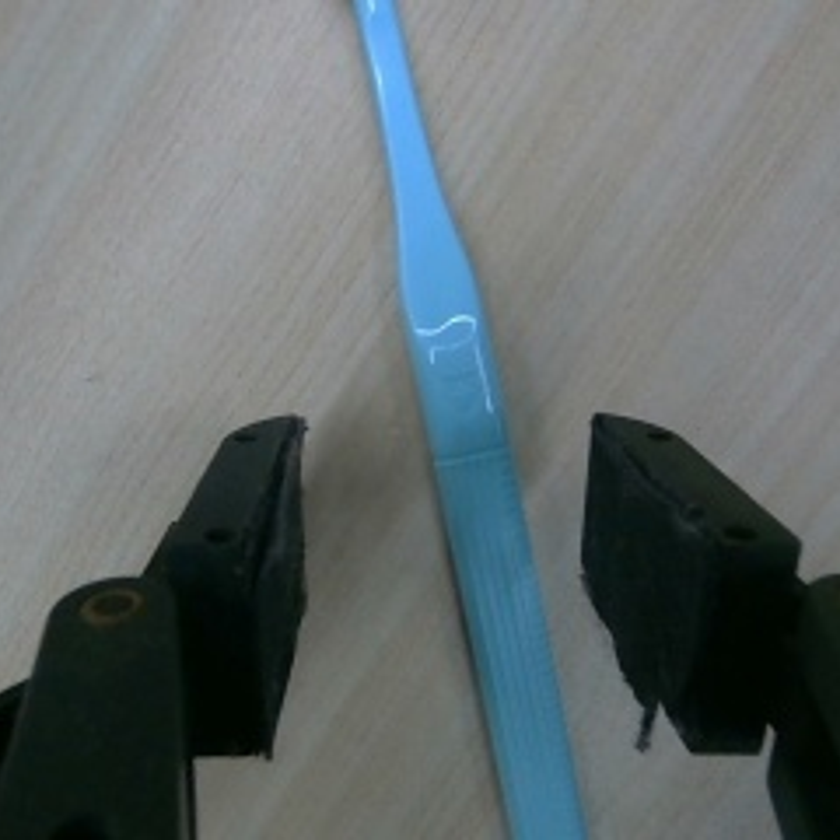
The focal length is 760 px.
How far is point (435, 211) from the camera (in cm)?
11.9
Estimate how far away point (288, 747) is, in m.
0.134
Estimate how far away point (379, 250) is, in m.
0.123
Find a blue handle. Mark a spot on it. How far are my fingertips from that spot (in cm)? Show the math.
Where the fingertips would meet: pixel (449, 470), depth ≈ 11.4 cm
Blue handle: pixel (467, 435), depth ≈ 12.1 cm
Ahead = object depth - fingertip depth = 12.1 - 11.4 = 0.7 cm
Right of the fingertips ≈ 0.3 cm
Down from the fingertips ≈ -0.5 cm
Total distance = √(ahead² + right² + down²) = √(0.7² + 0.3² + (-0.5)²) = 0.9 cm
